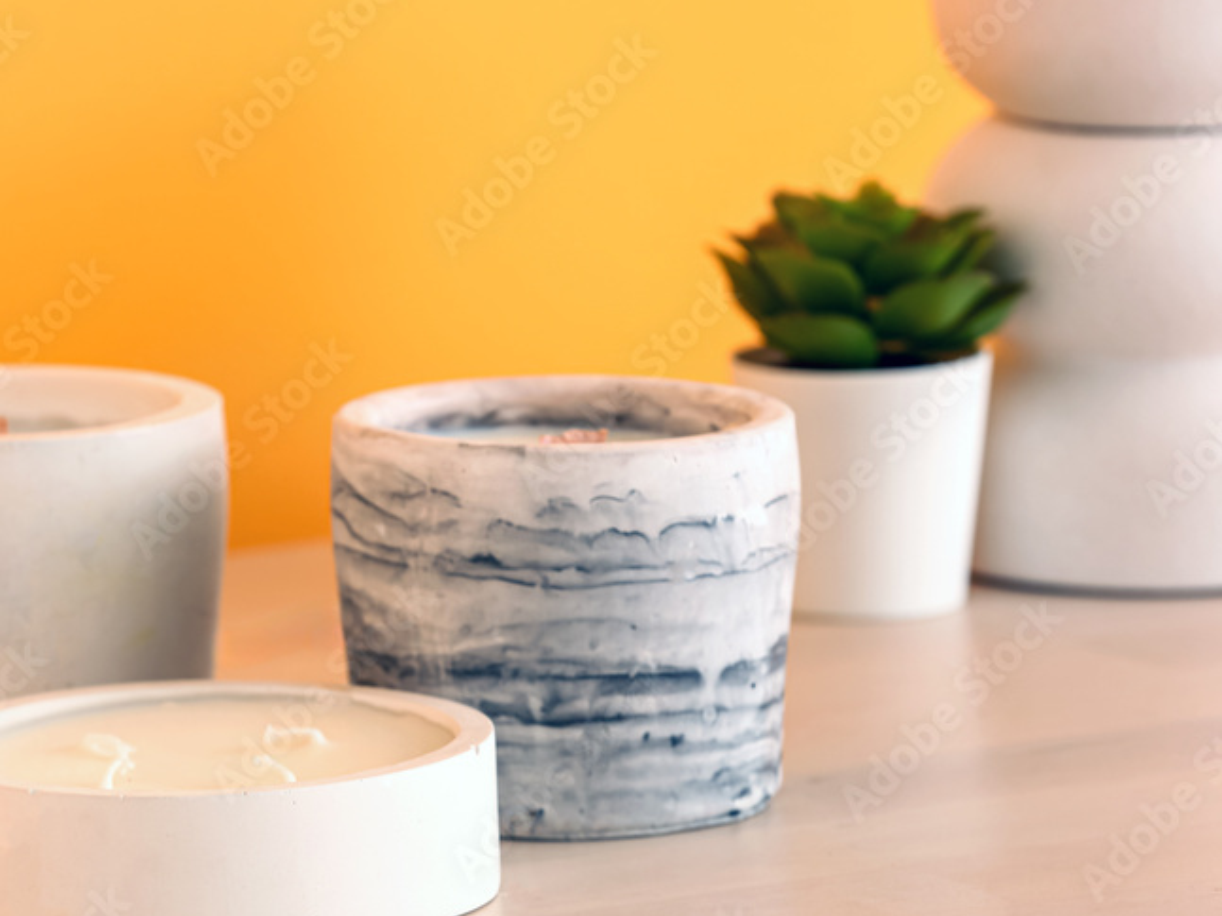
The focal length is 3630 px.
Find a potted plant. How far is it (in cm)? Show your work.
Location: (877, 390)
Edge pixels: (862, 186), (899, 616)
Span in pixels = sqrt((899 - 862)**2 + (616 - 186)**2) = 432 px
Physical span ~ 11.0 cm
Distance = focal length * physical span / span in pixels = 3630 * 11.0 / 432 = 92.4 cm
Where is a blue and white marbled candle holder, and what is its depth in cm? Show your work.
Location: (580, 588)
Edge pixels: (376, 395), (780, 777)
Span in pixels = sqrt((780 - 376)**2 + (777 - 395)**2) = 556 px
Physical span ~ 11.4 cm
Distance = focal length * physical span / span in pixels = 3630 * 11.4 / 556 = 74.4 cm
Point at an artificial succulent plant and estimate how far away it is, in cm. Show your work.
Location: (867, 280)
Edge pixels: (724, 269), (1018, 291)
Span in pixels = sqrt((1018 - 724)**2 + (291 - 269)**2) = 295 px
Physical span ~ 7.5 cm
Distance = focal length * physical span / span in pixels = 3630 * 7.5 / 295 = 92.3 cm
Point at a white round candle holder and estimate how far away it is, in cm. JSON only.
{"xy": [204, 835], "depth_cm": 67.4}
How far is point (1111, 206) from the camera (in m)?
0.93
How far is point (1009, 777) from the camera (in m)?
0.79
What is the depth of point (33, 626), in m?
0.77
